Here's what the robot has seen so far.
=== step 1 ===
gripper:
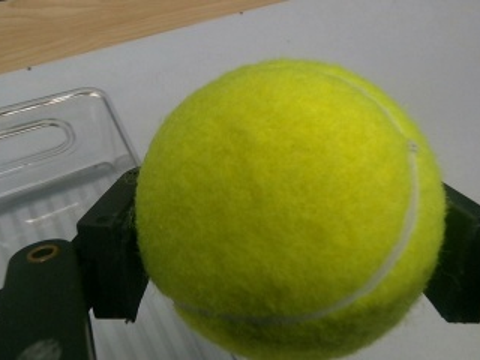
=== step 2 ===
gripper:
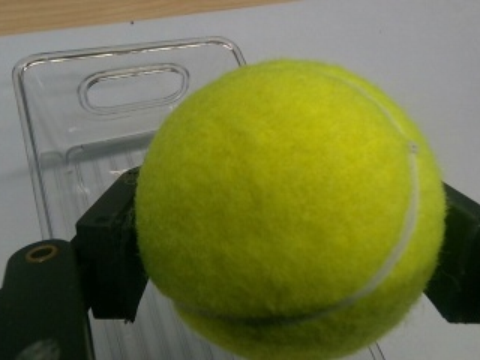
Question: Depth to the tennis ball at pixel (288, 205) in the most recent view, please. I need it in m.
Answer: 0.057 metres

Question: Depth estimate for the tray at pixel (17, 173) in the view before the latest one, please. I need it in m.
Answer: 0.209 metres

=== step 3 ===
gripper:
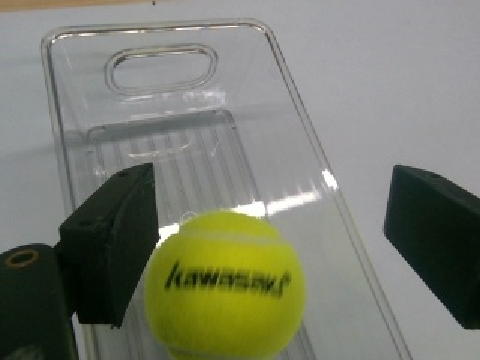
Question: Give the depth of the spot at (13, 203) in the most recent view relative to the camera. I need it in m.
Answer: 0.180 metres

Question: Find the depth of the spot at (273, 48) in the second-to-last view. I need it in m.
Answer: 0.280 metres

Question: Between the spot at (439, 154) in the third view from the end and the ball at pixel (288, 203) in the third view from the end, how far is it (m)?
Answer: 0.311 metres

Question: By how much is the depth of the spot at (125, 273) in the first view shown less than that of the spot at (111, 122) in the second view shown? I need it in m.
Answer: 0.134 metres

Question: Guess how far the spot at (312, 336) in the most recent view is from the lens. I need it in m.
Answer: 0.185 metres

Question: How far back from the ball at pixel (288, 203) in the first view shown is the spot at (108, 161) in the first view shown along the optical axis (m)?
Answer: 0.178 metres

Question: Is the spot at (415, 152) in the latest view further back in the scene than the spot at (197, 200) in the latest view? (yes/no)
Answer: yes

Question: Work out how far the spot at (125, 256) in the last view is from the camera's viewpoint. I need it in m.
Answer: 0.076 metres

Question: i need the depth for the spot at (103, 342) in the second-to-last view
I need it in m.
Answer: 0.172 metres

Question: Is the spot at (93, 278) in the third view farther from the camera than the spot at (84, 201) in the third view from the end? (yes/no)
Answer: no

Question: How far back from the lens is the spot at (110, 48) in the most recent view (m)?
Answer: 0.148 metres

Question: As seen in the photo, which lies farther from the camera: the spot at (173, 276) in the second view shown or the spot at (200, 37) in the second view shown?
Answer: the spot at (200, 37) in the second view shown

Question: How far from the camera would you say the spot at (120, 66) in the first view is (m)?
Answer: 0.273 metres

